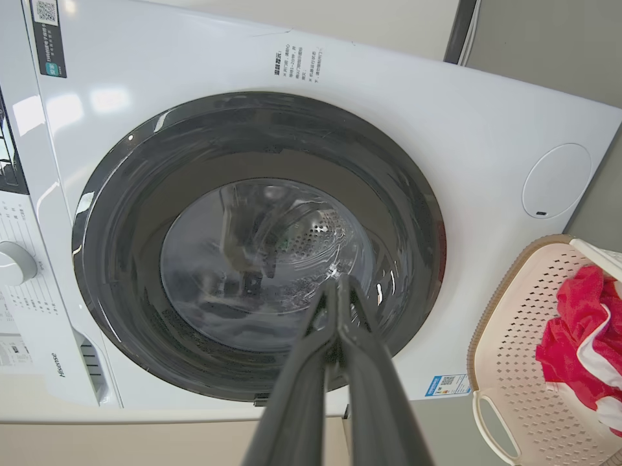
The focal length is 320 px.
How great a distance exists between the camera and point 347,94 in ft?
1.24

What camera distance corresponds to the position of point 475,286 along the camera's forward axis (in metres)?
0.54

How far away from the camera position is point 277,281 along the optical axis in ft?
1.73

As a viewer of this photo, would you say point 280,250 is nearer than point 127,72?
No

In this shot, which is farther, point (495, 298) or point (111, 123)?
point (495, 298)

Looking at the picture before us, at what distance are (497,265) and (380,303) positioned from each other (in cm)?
22.3

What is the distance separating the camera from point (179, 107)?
1.154ft

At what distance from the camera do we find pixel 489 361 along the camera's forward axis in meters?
0.52

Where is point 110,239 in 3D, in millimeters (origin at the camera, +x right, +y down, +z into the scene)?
(-243, 8, 401)

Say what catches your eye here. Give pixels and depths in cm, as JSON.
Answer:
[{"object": "basket", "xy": [517, 362], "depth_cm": 51.8}]

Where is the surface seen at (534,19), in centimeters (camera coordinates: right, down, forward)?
(48.9, -47.0, 67.0)

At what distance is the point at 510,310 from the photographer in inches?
19.12

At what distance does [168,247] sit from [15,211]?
0.627 feet

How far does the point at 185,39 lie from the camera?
0.34m

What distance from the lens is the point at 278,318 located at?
556 mm

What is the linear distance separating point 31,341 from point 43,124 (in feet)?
1.17

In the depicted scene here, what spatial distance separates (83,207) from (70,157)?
6.6 cm

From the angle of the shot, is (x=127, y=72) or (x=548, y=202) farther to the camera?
(x=548, y=202)
